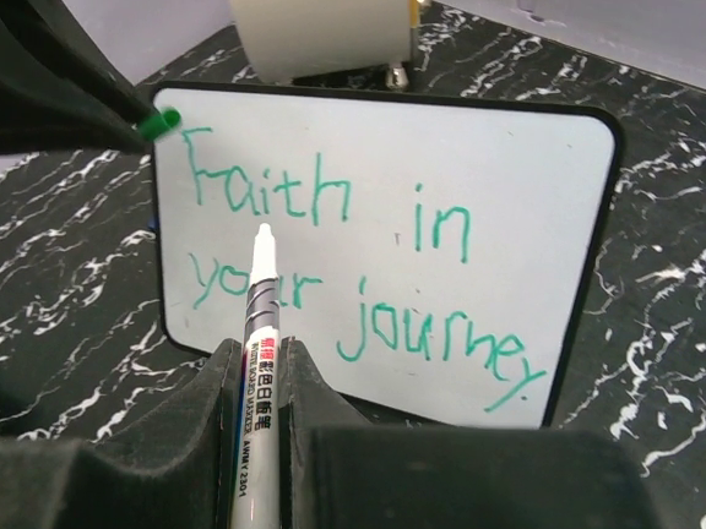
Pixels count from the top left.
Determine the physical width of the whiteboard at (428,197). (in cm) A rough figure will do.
20 cm.
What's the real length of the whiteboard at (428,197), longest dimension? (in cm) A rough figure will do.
29 cm.
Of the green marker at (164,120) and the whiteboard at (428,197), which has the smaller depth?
The green marker.
